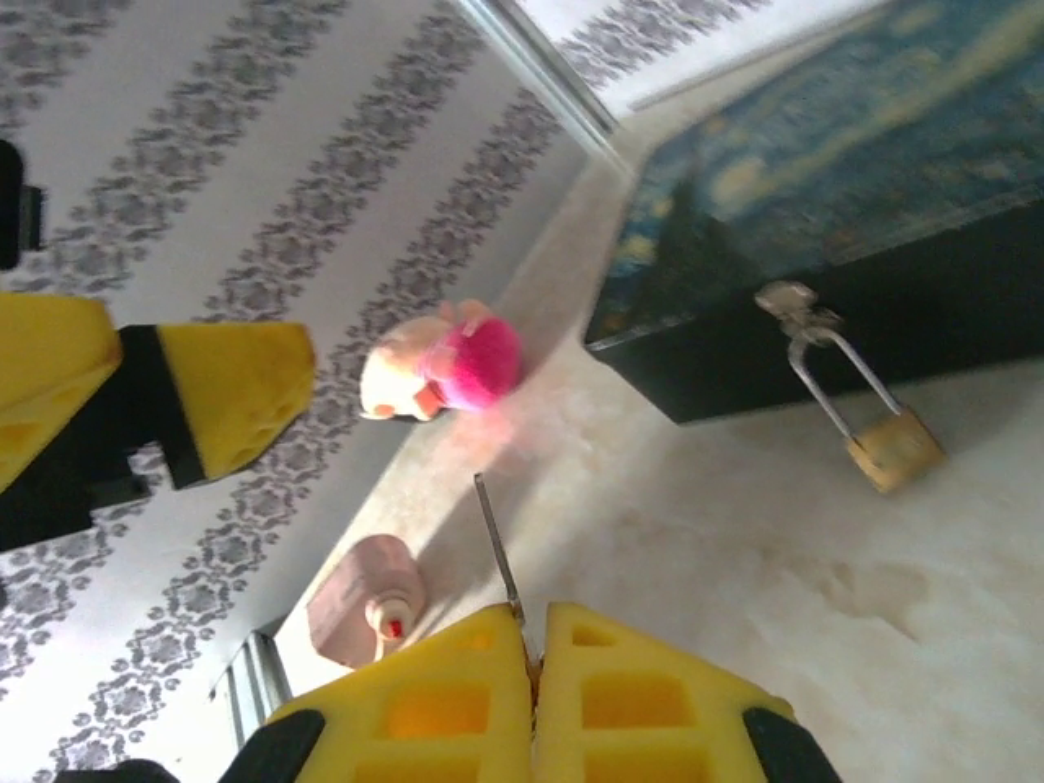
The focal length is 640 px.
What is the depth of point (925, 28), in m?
0.286
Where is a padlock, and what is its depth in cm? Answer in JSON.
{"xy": [898, 449], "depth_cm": 25.9}
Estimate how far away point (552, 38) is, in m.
0.744
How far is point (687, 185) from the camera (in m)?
0.368
